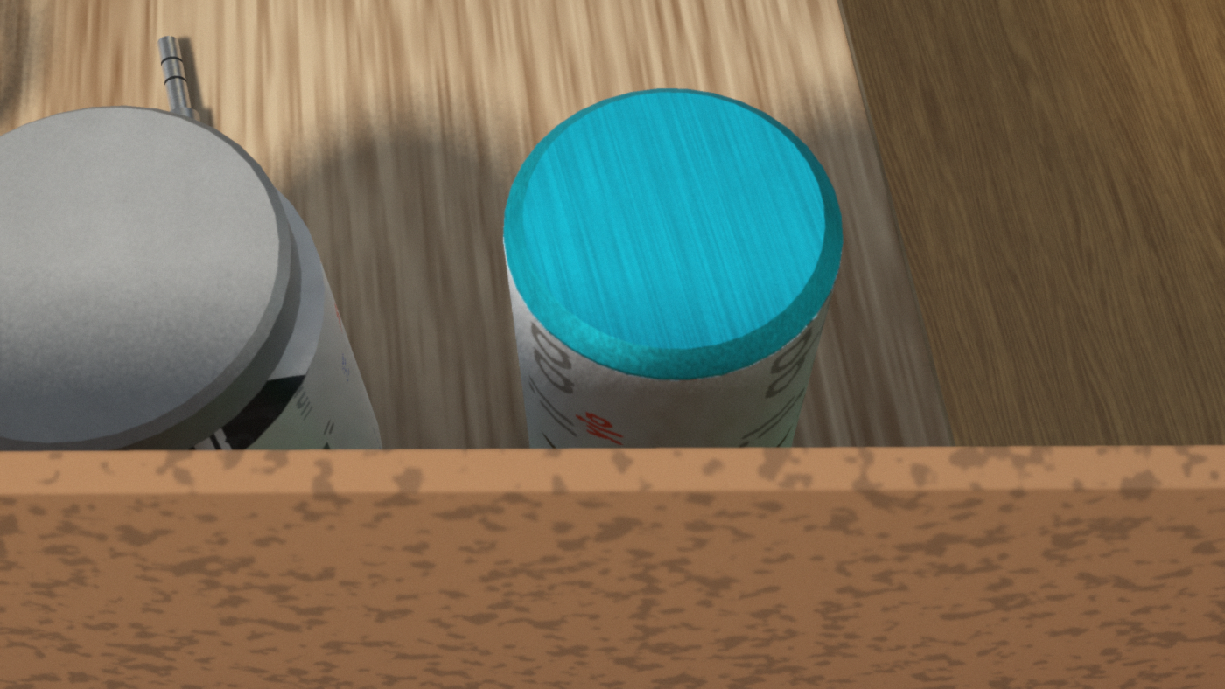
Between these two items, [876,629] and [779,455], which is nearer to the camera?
[779,455]

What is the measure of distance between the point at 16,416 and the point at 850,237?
0.780 feet

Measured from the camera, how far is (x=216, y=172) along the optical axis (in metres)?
0.30

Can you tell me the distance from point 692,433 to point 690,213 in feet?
0.15

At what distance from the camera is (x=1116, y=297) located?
3.990 ft

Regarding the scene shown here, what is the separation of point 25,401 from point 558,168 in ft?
0.36

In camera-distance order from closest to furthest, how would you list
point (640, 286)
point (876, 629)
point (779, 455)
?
point (779, 455)
point (876, 629)
point (640, 286)

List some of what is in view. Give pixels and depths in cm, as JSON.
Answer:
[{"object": "jar", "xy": [163, 296], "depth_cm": 28.5}]

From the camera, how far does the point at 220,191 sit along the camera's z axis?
0.30 meters

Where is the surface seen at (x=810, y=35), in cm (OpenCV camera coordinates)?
(6.1, -9.6, 45.6)

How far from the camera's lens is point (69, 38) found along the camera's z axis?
456 millimetres

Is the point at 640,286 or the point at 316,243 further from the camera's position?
the point at 316,243

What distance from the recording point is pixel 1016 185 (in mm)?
1266

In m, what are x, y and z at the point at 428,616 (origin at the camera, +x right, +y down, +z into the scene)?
(-0.024, 0.035, 0.192)

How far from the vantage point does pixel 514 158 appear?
1.429 feet

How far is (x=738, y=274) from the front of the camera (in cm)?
27.7

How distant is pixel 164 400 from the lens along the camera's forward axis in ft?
0.90
